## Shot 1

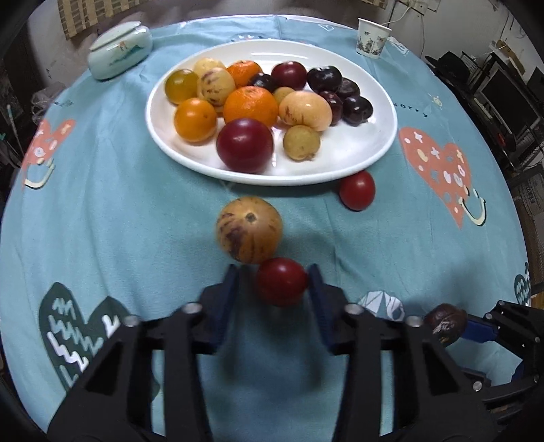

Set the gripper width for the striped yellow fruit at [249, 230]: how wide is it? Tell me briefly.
Approximately 0.039 m.
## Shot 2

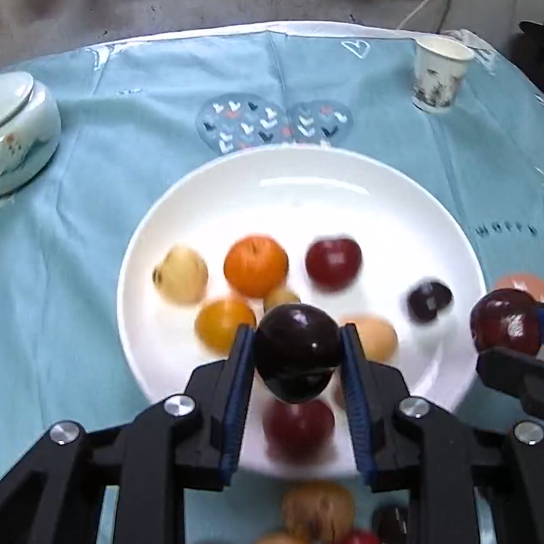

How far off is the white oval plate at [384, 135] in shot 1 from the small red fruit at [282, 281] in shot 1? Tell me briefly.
About 0.150 m.
